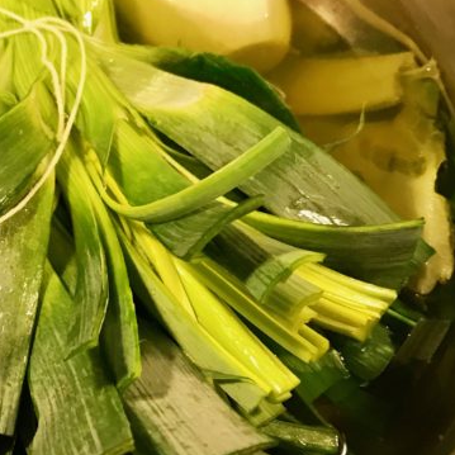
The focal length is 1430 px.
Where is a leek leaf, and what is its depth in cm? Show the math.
Pixel: (241, 131)
Opposite edges: (107, 65), (393, 222)
Size in pixels = √((393 - 107)² + (222 - 65)²) = 326 px
Real size ≈ 8.9 cm
Distance from the camera = focal length × real size / size in pixels = 1430 × 8.9 / 326 = 39.0 cm
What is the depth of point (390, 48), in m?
0.480
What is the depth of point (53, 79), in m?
0.413
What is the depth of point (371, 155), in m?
0.447
